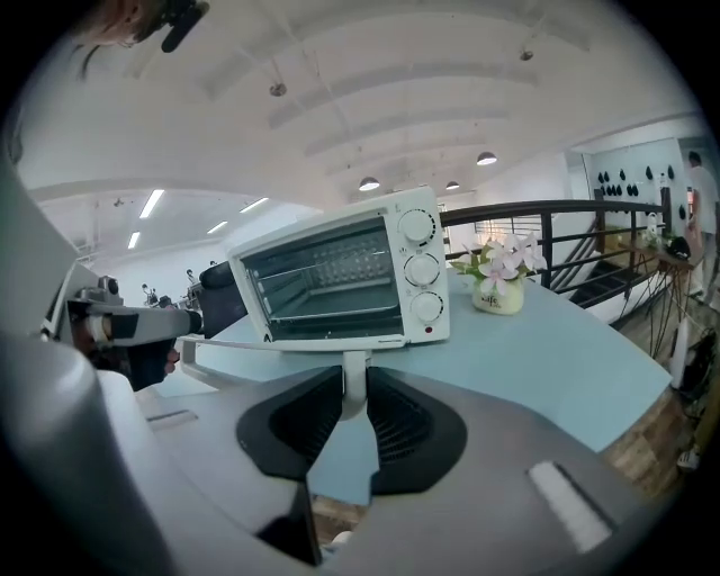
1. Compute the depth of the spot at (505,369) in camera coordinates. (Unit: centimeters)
19.5 cm
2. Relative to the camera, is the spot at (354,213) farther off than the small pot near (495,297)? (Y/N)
N
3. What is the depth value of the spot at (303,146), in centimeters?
325.5 cm
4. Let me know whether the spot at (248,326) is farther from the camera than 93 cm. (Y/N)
N
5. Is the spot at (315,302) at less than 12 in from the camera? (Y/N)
N
